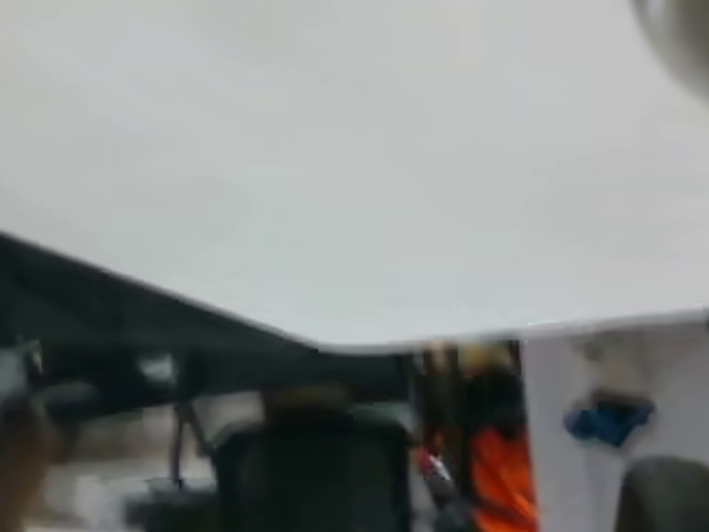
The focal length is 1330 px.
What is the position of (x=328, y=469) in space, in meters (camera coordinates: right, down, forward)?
(-0.062, 0.478, 3.131)

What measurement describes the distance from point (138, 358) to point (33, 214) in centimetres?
110.6

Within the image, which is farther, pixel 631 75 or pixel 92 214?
pixel 92 214

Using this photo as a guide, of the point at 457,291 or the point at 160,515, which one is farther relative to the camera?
the point at 160,515

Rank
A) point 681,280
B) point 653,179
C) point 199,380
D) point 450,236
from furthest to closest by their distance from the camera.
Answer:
point 199,380 → point 681,280 → point 450,236 → point 653,179

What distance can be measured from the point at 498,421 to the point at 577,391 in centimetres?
169.0

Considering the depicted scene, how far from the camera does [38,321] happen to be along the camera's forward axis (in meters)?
1.260

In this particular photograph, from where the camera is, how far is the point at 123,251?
0.500 metres

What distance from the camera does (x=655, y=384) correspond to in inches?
57.75

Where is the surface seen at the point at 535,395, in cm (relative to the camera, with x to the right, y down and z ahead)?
(20.5, 14.8, 154.0)

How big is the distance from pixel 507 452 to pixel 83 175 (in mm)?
2799

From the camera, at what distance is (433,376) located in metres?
3.109

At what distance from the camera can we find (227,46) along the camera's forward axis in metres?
0.322

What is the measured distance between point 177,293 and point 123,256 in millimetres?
63

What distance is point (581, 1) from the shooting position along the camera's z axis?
0.305m

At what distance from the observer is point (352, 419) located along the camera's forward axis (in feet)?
10.258

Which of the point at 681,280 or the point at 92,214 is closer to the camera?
the point at 92,214

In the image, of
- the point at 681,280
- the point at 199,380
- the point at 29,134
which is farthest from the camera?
the point at 199,380

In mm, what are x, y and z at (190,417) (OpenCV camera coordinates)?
(-379, 353, 3084)

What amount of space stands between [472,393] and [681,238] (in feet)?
8.770

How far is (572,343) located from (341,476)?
168.9 cm

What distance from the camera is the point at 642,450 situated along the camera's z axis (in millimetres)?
1471

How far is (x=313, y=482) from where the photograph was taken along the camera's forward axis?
10.307 feet
